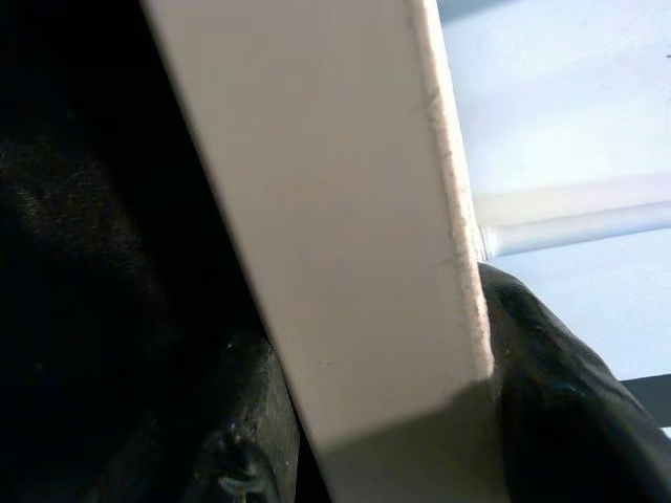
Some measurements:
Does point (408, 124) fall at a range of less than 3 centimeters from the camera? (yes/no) no
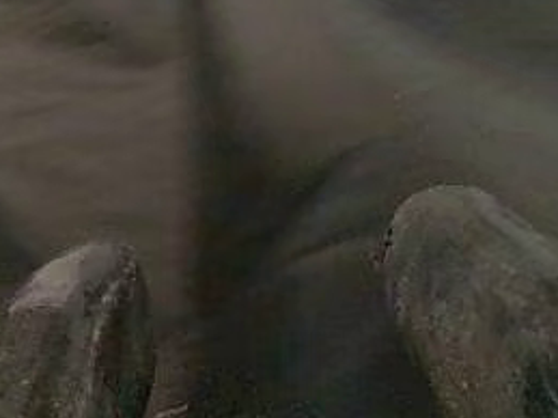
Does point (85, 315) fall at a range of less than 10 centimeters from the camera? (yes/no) yes
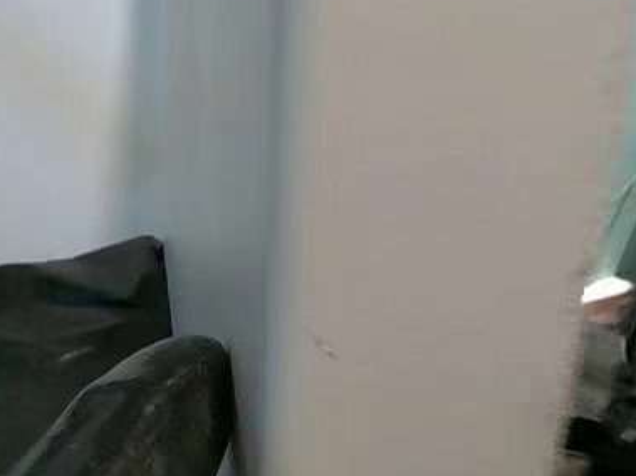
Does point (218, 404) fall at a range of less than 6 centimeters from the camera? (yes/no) no
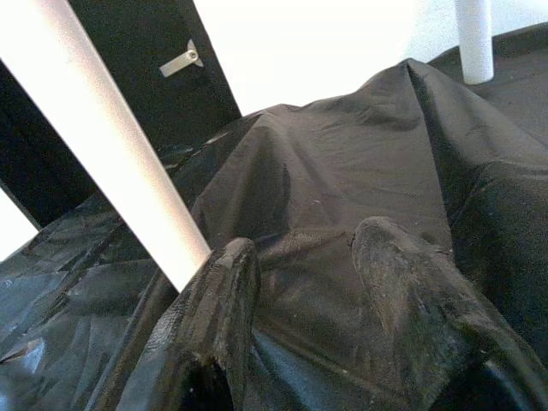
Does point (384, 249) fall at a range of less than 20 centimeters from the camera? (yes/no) yes
